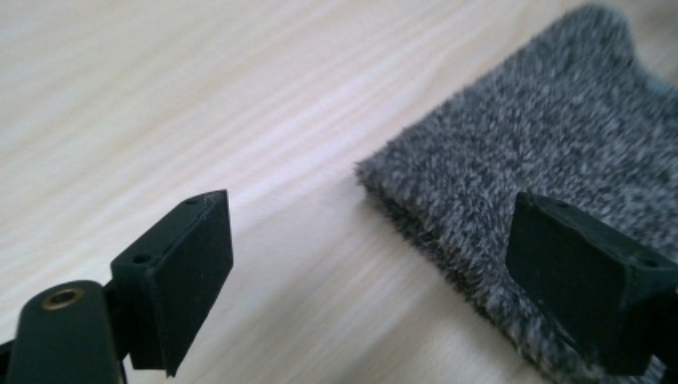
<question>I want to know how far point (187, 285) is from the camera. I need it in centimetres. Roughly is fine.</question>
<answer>7 centimetres.</answer>
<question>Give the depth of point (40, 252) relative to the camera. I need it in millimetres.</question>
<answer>130 millimetres.</answer>
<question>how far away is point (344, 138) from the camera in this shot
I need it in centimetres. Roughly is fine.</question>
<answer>16 centimetres.</answer>
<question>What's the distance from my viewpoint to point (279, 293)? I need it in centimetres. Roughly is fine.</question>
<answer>13 centimetres.</answer>
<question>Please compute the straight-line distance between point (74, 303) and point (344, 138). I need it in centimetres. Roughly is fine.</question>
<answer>12 centimetres.</answer>
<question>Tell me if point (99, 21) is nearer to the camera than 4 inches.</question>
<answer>No.</answer>
